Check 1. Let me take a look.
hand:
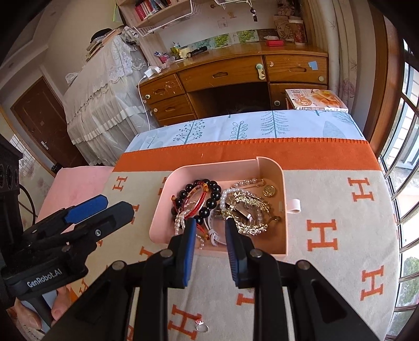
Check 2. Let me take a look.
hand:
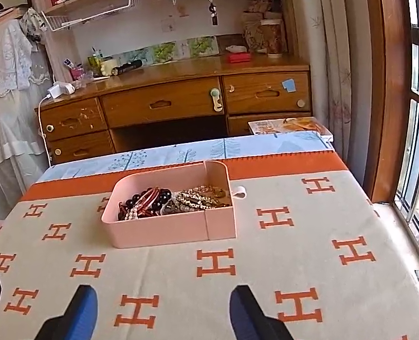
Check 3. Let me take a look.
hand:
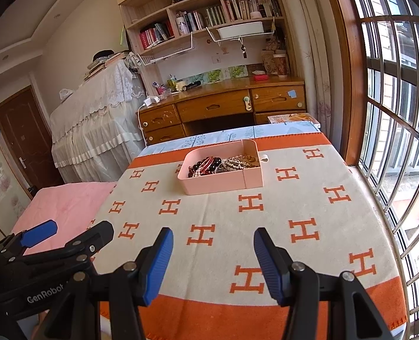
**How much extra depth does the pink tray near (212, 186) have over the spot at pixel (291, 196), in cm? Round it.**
6 cm

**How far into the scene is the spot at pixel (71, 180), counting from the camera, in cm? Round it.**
183 cm

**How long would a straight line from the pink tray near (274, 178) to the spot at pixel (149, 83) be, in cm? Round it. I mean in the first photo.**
103 cm

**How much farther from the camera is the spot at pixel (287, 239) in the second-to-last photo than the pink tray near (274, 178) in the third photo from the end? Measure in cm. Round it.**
14 cm

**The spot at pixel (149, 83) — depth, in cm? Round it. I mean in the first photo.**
86 cm

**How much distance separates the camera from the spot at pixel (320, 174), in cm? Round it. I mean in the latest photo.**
34 cm

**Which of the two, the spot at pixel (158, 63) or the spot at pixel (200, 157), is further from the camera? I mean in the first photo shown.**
the spot at pixel (158, 63)

